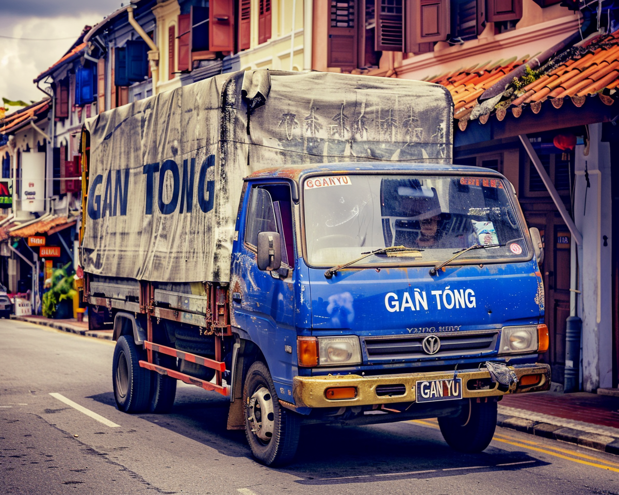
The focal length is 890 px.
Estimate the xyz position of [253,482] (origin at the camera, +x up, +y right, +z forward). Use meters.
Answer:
(-1.76, -0.42, 6.64)

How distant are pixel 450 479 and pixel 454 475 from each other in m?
0.13

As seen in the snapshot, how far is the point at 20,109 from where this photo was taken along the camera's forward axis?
1826 inches

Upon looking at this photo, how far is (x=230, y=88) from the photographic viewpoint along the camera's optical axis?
7660 mm

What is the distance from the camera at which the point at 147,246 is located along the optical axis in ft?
30.9

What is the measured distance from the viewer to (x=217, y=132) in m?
7.76

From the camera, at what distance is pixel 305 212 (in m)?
6.68

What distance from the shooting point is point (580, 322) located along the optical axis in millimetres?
11680

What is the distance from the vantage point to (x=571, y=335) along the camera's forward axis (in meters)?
11.7

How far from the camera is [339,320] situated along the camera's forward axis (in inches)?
249

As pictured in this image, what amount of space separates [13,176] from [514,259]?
42.3 meters

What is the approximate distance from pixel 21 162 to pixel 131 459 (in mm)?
35911

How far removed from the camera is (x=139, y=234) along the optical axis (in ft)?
31.8

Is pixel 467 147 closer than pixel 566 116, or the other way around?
pixel 566 116

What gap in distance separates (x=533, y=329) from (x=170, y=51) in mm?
22612

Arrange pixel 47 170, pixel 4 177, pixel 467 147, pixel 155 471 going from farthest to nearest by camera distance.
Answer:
pixel 4 177
pixel 47 170
pixel 467 147
pixel 155 471

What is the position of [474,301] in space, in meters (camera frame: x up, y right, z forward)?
(-0.40, 1.24, 6.62)

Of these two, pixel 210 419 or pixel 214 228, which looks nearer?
pixel 214 228

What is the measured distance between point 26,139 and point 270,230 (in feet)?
129

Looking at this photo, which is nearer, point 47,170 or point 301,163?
point 301,163

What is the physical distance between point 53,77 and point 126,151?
31.7 metres

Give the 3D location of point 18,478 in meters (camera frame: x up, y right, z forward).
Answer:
(-1.78, -2.25, 6.84)

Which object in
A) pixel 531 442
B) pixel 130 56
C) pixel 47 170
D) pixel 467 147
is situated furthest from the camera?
pixel 47 170
